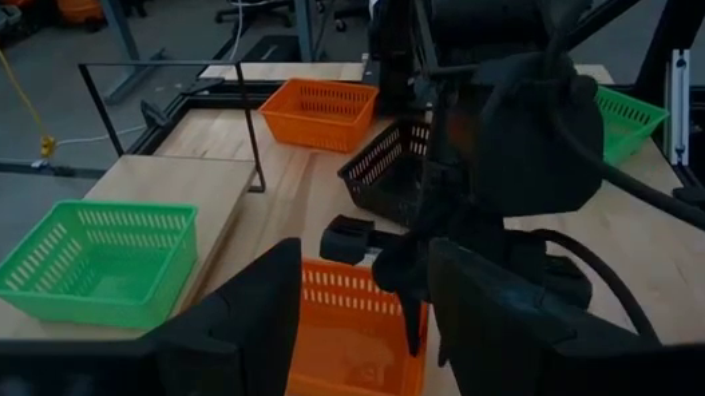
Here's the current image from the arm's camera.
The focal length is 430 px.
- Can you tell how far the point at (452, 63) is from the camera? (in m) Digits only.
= 0.248
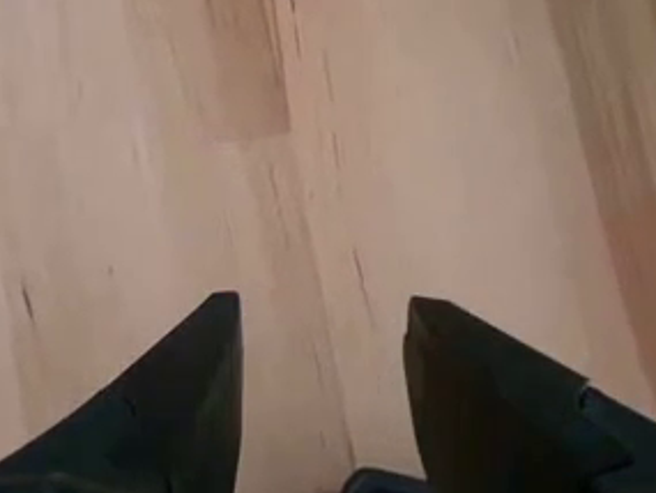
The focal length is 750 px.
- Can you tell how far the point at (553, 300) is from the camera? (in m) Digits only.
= 0.266
